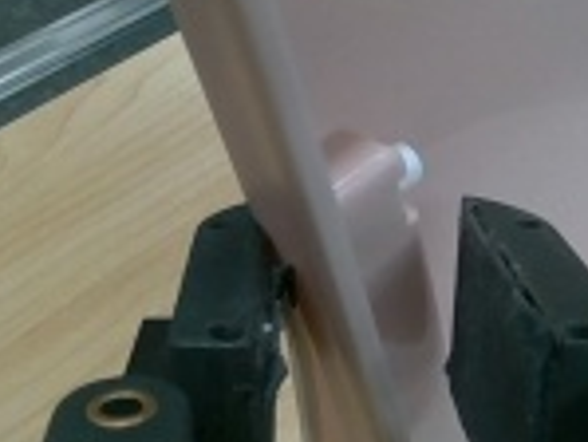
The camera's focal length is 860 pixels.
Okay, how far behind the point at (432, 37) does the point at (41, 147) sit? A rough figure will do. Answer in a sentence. The extra depth of the point at (41, 147) over the point at (432, 37) is 25 cm.
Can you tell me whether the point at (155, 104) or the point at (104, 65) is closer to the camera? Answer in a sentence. In the depth comparison of the point at (155, 104) and the point at (104, 65), the closer one is the point at (155, 104).
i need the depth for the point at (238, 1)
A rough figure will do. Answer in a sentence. The camera's distance to the point at (238, 1) comes out to 7 cm.
